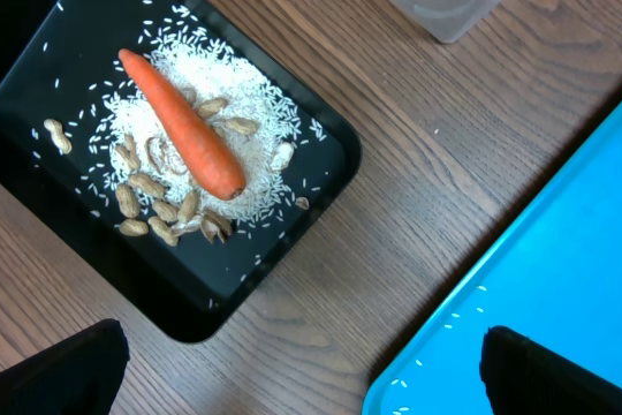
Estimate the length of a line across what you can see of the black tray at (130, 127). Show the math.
Real span ≈ 18.9 cm
Opposite edges: (45, 223), (227, 20)
Apparent span = √((227 - 45)² + (223 - 20)²) = 273 px
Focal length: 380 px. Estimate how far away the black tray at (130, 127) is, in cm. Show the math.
Distance = focal length · real span / apparent span = 380 · 18.9 / 273 = 26.3 cm
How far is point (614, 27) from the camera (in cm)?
24.3
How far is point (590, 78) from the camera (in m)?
0.25
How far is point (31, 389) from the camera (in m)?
0.06
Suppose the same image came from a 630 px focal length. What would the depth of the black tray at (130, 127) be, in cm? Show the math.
Distance = focal length · real span / apparent span = 630 · 18.9 / 273 = 43.6 cm
